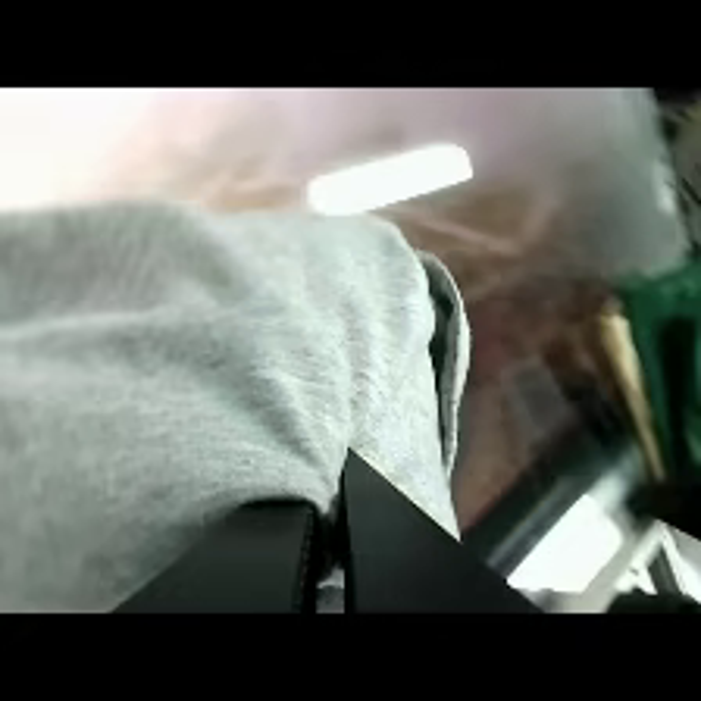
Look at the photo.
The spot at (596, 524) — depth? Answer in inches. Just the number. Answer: 33.6
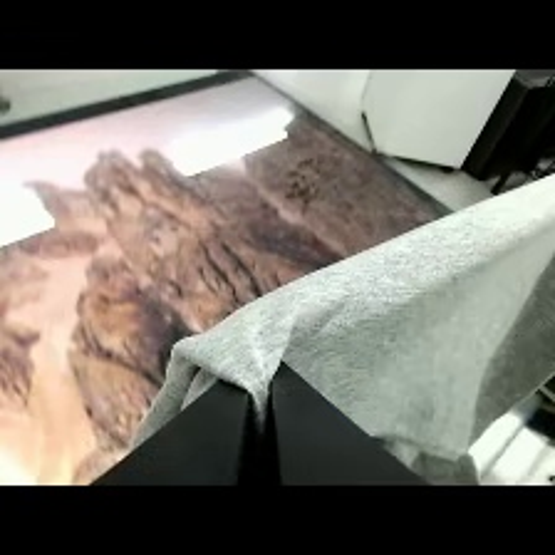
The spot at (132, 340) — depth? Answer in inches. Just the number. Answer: 30.9
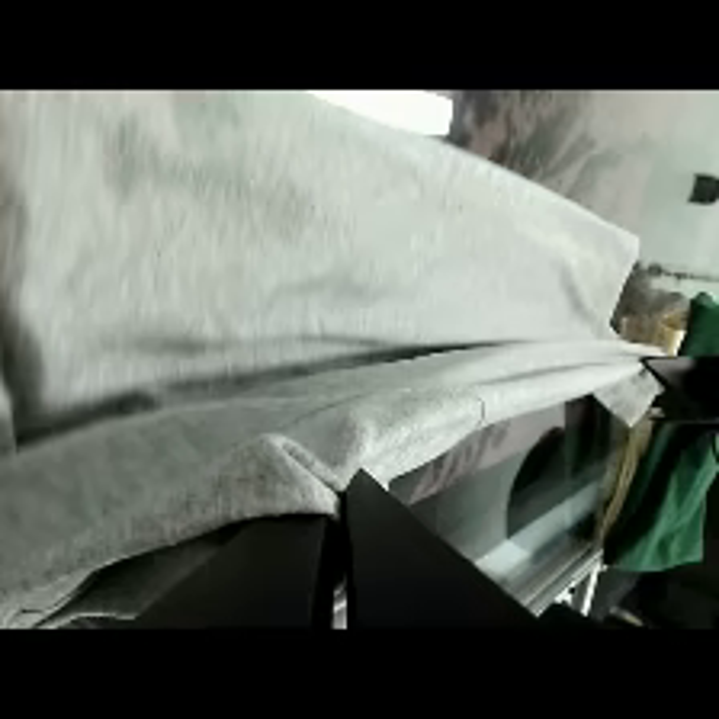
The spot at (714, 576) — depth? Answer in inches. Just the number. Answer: 61.6
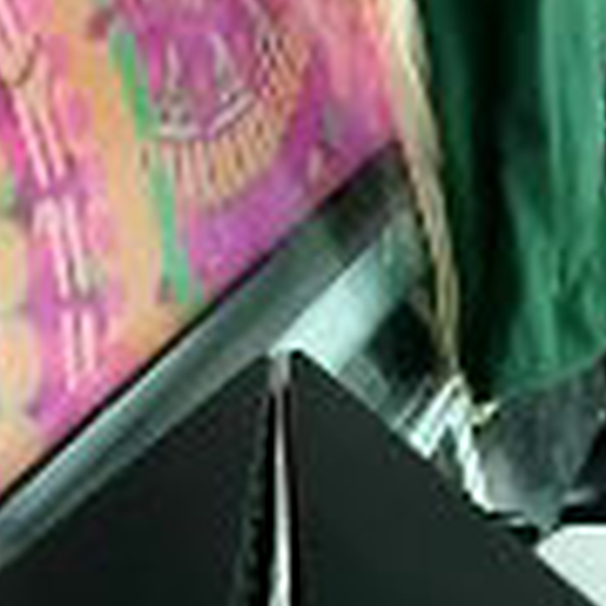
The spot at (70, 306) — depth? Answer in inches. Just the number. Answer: 25.0
